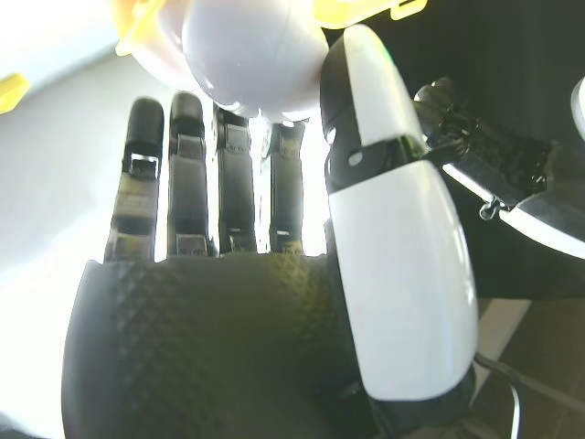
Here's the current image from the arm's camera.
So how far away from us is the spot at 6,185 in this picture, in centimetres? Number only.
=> 26.0
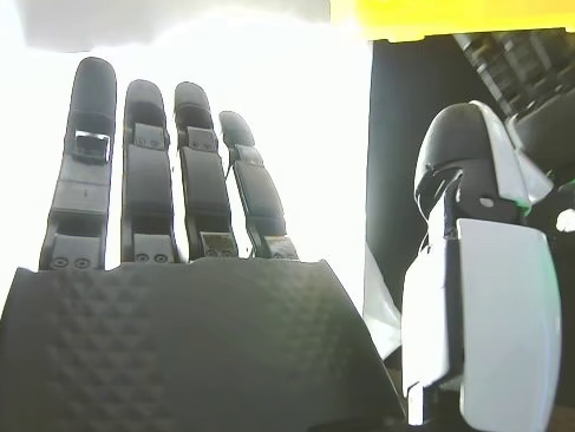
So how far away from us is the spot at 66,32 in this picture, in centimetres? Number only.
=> 34.0
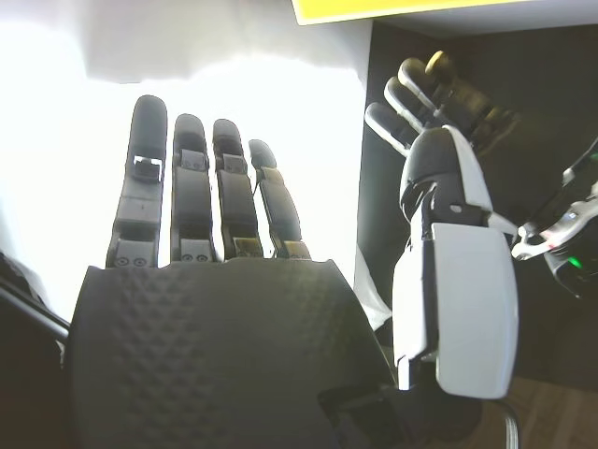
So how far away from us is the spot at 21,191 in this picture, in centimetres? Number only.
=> 29.8
